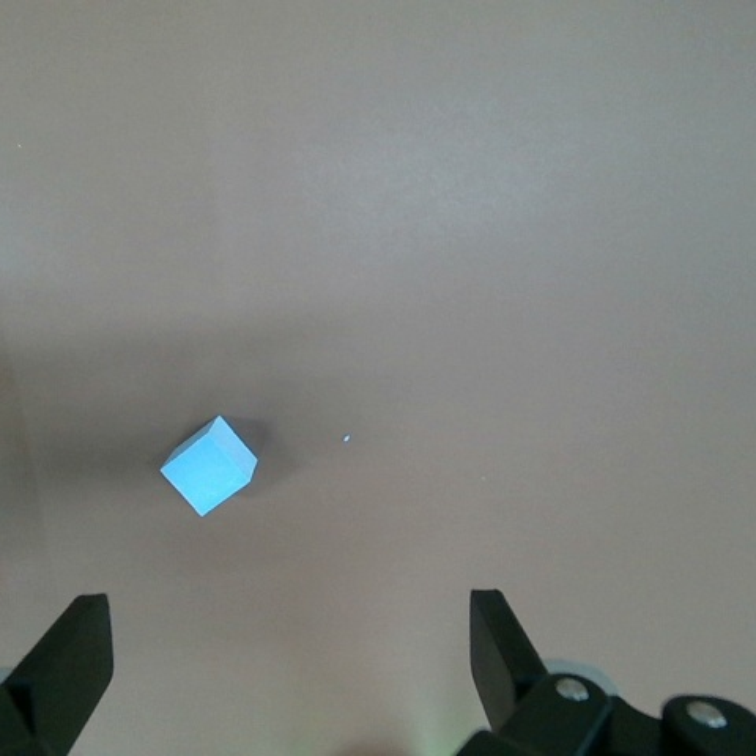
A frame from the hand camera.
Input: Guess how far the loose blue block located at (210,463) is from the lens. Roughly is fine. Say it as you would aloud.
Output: Fifty-six centimetres.
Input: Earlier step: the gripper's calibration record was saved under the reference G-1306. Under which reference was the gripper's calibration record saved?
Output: It was saved under the reference G-1306.
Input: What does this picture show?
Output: A small light blue cube rests on a plain greyish-beige surface, with the black jaws of a gripper at the bottom edge.
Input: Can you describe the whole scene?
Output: A light blue cube sits left of centre on a mostly bare greyish-beige surface, with soft shadows around it and a tiny pale speck to its right. Two black gripper jaws reach in from the bottom left and bottom right, and silver screw heads are visible on the right one.
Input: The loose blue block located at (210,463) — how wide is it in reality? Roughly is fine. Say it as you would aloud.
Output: Eight centimetres.
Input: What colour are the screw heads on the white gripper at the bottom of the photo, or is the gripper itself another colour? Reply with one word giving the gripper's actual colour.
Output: Black
